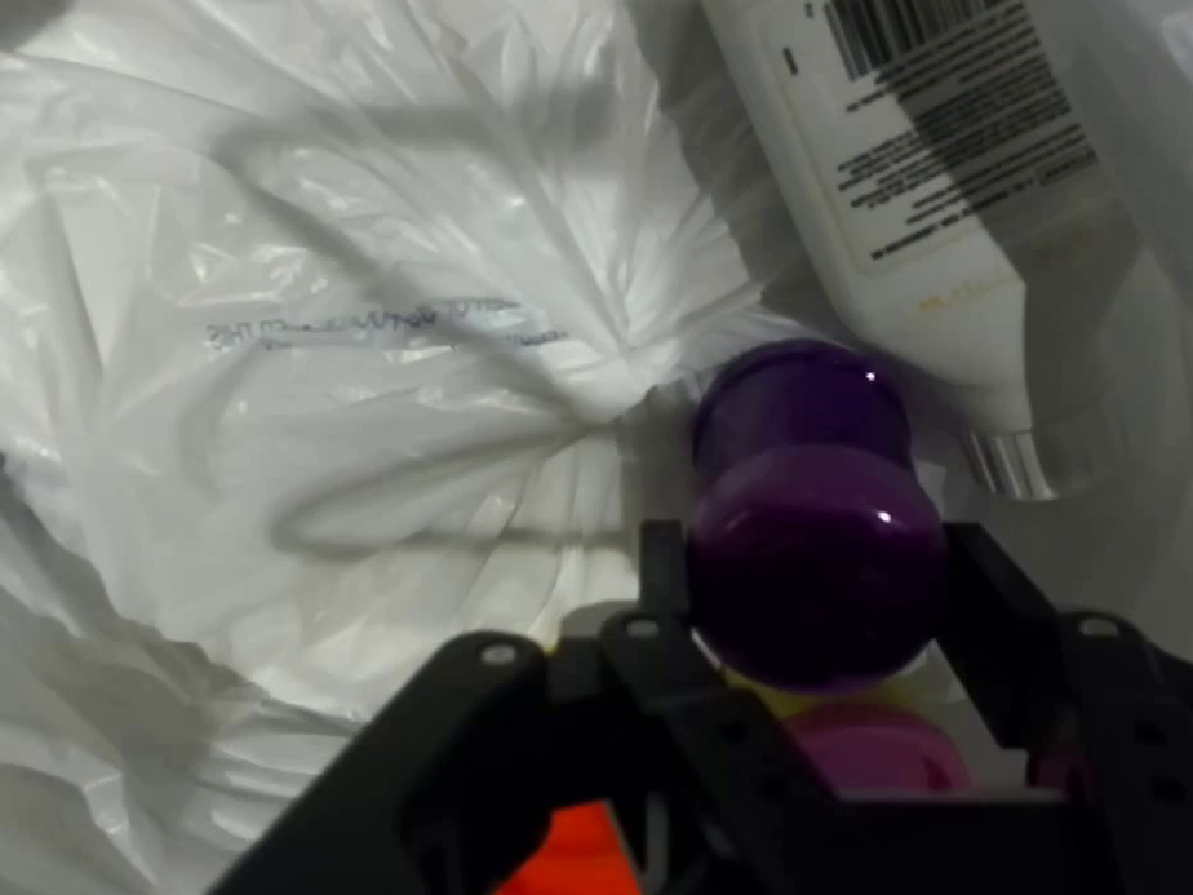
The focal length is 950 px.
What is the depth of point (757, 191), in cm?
17.9
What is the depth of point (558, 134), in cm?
17.1
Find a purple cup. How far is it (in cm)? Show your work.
Position in the image: (816, 530)
Edge pixels: (695, 515), (939, 515)
Size in pixels = 939 − 695 = 244 px
True size ≈ 3.7 cm
Distance = focal length × true size ÷ size in pixels = 950 × 3.7 ÷ 244 = 14.4 cm
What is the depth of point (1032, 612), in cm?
13.2
